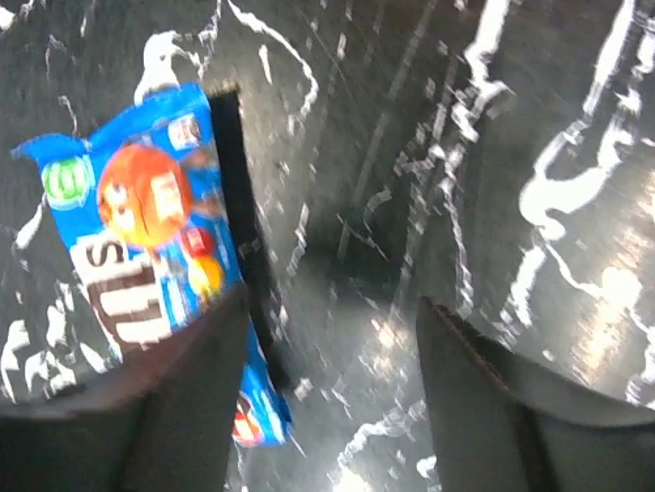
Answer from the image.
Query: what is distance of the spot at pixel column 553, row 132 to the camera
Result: 15.3 centimetres
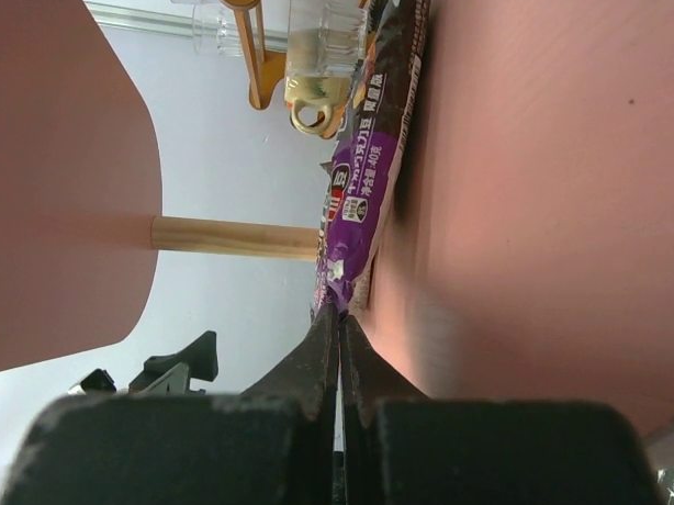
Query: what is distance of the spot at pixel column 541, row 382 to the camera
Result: 7.6 centimetres
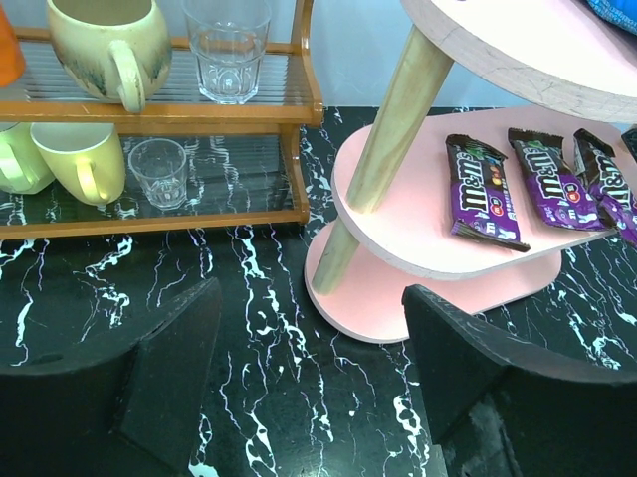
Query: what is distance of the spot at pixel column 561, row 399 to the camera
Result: 6.2 centimetres
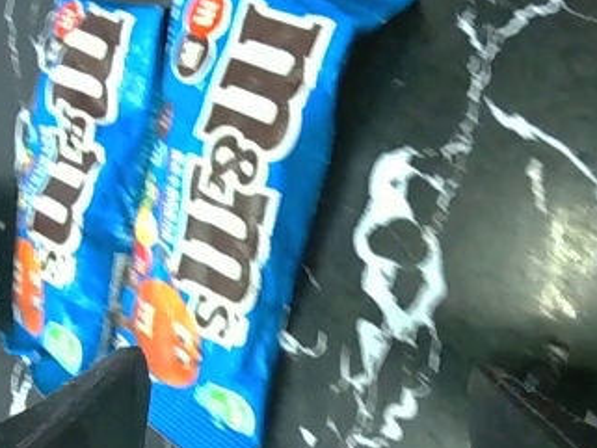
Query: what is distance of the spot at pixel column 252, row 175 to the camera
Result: 17.4 centimetres
